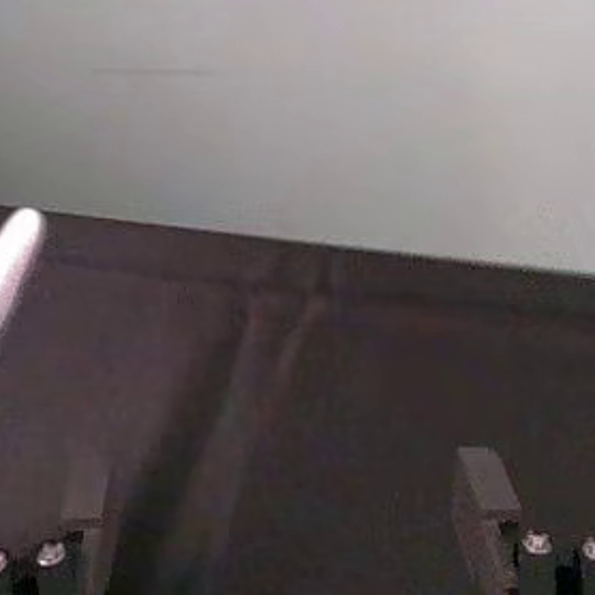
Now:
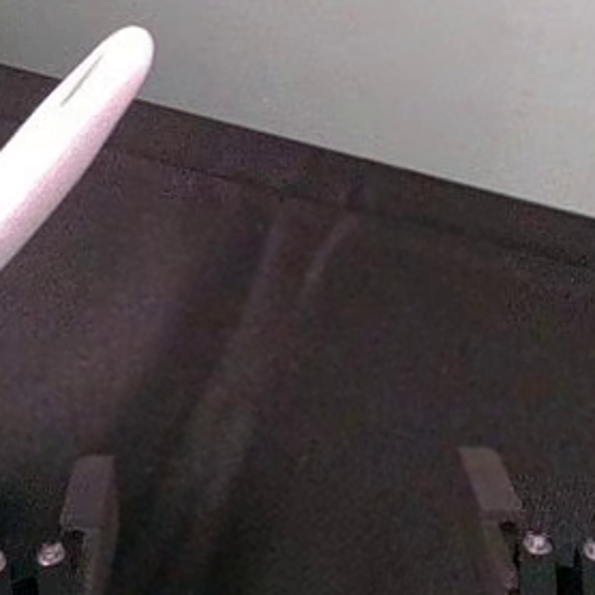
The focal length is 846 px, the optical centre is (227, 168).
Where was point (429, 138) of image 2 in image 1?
[419, 209]
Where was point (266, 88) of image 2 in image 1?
[262, 185]
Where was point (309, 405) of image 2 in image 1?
[289, 472]
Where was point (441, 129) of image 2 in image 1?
[430, 199]
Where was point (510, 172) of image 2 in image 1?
[501, 229]
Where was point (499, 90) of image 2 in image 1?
[475, 156]
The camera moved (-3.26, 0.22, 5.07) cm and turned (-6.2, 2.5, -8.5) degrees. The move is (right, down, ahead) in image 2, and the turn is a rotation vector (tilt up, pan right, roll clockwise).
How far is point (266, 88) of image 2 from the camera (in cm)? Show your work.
Same point in image 1: (262, 185)
Lens distortion: small
With the camera's turn undone = (262, 185) rotated by (6.2, -2.5, 8.5) degrees = (229, 96)
Disparity in x = 229 − 266 = -37 px
Pixels from centre = 229 − 227 = 2 px
Depth = (focal length × move right − pixels from centre × move ahead) / disparity = (846 × (-3.26) − 2 × 5.07) / (-37) = (-2757.96 − 10.14) / (-37) = -2768.1 / (-37) = 74.8 cm
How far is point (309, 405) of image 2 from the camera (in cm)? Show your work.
Same point in image 1: (289, 472)
Lens distortion: small
With the camera's turn undone = (289, 472) rotated by (6.2, -2.5, 8.5) degrees = (213, 375)
Disparity in x = 213 − 309 = -96 px
Pixels from centre = 213 − 227 = -14 px
Depth = (focal length × move right − pixels from centre × move ahead) / disparity = (846 × (-3.26) − (-14) × 5.07) / (-96) = (-2757.96 − (-70.98)) / (-96) = -2686.98 / (-96) = 28.0 cm
